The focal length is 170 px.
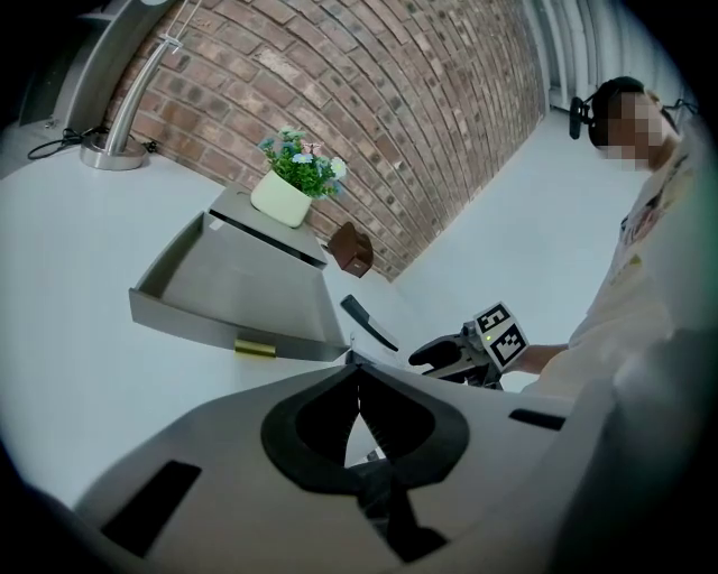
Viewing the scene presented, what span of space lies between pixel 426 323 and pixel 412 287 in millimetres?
222

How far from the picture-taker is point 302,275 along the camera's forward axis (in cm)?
32.2

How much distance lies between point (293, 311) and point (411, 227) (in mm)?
725

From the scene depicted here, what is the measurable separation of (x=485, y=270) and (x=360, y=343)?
0.78 meters

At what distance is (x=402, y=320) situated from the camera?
0.61 m

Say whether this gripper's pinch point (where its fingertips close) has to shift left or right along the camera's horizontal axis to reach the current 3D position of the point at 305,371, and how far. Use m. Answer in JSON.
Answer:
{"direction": "left", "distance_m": 0.069}

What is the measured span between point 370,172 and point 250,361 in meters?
0.62

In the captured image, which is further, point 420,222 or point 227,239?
point 420,222

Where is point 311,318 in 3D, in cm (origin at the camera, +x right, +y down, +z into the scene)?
(-7.2, 5.6, 26.3)

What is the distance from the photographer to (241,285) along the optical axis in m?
0.20

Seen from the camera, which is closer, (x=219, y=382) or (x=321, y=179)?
(x=219, y=382)

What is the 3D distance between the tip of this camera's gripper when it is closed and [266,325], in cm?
14.4

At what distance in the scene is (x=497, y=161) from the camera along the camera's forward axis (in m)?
0.69

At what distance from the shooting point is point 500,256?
0.69 meters

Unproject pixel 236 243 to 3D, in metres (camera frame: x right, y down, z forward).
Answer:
(-0.193, -0.065, 0.237)

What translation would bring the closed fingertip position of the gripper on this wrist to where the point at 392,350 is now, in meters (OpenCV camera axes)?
(0.074, 0.100, 0.264)

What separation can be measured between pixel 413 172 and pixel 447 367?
0.68 meters

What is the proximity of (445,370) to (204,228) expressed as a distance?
435 mm

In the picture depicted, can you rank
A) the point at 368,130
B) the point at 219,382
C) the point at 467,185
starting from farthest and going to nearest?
the point at 467,185 → the point at 368,130 → the point at 219,382

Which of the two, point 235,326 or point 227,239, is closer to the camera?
point 235,326

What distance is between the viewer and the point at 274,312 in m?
0.22

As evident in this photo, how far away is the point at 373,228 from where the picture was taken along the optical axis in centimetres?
69.8

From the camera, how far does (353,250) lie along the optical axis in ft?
1.73

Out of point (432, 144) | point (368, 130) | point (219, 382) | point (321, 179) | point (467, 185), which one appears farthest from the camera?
point (467, 185)

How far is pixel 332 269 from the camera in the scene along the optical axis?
49.0 cm

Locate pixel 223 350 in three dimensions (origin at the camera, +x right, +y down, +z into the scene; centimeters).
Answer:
(-12.8, 6.4, 13.4)

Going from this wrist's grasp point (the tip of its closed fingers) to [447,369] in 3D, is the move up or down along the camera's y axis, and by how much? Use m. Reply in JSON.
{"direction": "down", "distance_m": 0.083}
